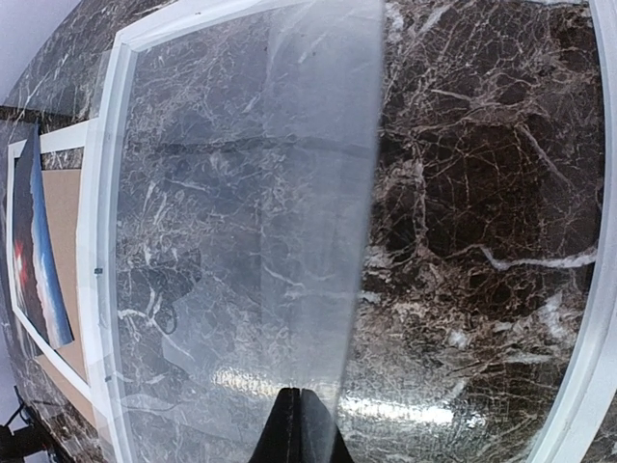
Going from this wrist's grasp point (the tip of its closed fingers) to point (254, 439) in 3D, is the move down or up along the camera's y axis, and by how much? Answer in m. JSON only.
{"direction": "down", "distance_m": 0.079}

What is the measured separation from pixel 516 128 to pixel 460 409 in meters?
0.123

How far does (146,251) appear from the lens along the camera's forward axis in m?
0.215

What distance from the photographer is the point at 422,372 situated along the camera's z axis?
5.17 inches

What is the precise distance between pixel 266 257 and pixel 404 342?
0.260ft

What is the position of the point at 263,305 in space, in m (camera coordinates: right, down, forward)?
(-0.019, 0.038, 0.170)

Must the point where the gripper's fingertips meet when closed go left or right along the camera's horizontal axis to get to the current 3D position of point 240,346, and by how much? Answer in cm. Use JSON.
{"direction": "left", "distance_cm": 3.4}

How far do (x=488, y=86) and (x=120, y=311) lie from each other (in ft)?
0.935

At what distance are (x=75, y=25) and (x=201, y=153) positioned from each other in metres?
0.323

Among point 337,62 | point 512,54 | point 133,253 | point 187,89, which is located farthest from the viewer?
point 133,253

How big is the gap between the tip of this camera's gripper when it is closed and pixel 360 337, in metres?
0.058

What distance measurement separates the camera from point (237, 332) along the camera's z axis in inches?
7.05

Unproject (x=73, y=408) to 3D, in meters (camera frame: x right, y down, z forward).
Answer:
(-0.308, 0.240, 0.332)

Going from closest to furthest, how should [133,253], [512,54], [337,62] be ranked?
[512,54] < [337,62] < [133,253]

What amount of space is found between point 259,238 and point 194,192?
0.054 m

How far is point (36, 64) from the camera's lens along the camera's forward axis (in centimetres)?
36.6

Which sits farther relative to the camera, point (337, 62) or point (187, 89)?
point (187, 89)

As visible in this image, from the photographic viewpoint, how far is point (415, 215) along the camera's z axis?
131 millimetres

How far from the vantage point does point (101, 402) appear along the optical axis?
0.269 metres

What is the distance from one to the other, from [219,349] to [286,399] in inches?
4.61

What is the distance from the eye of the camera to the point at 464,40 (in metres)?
0.114

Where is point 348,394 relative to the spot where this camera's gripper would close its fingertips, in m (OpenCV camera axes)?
(0.024, 0.029, 0.055)

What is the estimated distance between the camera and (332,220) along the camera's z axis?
149mm

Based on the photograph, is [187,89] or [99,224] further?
[99,224]

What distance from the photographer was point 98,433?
29.2cm

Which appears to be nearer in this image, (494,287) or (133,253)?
(494,287)

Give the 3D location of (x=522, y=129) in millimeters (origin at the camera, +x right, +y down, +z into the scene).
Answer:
(89, -41, 108)
